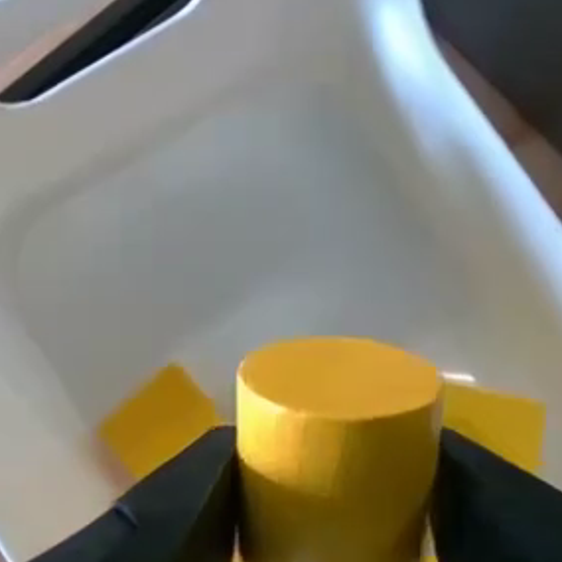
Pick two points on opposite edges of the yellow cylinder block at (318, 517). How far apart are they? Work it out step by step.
True size ≈ 2.6 cm
Opposite edges: (245, 517), (426, 517)
Size in the image = 426 - 245 = 181 px
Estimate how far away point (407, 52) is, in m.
0.162
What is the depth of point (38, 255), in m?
0.199
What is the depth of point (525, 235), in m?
0.161
